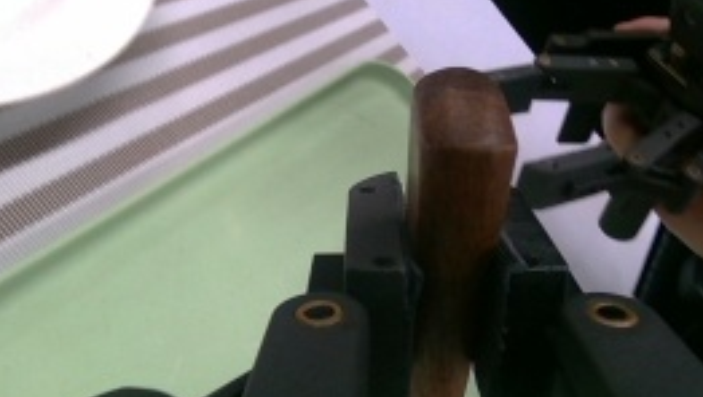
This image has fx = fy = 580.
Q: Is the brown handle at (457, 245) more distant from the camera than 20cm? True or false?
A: false
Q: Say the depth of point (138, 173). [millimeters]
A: 256mm
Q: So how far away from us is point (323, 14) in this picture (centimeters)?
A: 38.4cm
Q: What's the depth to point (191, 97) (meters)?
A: 0.291m
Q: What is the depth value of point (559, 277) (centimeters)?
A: 7.6cm
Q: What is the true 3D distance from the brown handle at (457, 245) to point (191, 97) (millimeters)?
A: 235mm
